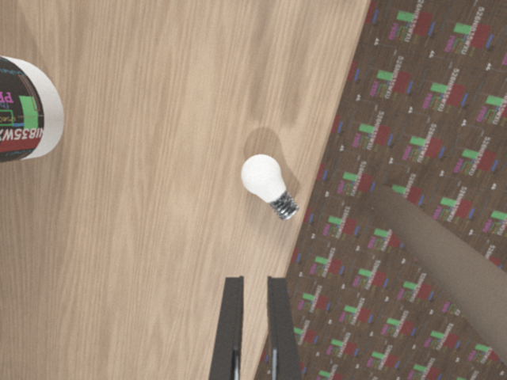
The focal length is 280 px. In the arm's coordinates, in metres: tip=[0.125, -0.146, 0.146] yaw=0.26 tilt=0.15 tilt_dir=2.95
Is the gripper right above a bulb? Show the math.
Bulb: pixel (268, 184)
Where the gripper would land: (270, 223)
Offset right in the picture: about 0.001 m
Offset up in the picture: about 0.031 m
Picture right, in the arm's axes = (cos(yaw), sin(yaw)) = (cos(0.26), sin(0.26)) = (0.966, 0.257)
Picture up, in the arm's axes = (-sin(yaw), cos(yaw)) = (-0.257, 0.966)
Move = offset right * picture right + offset up * picture up = 0.001 * (0.966, 0.257) + 0.031 * (-0.257, 0.966) = (-0.007, 0.030) m
Goal = tip + move = (0.125, -0.146) + (-0.007, 0.030) = (0.118, -0.116) m
Length of the move = sqrt((-0.007)^2 + 0.030^2) = 0.031 m
Lined up (within 0.02 m)? 0.031 >= 0.02, so no
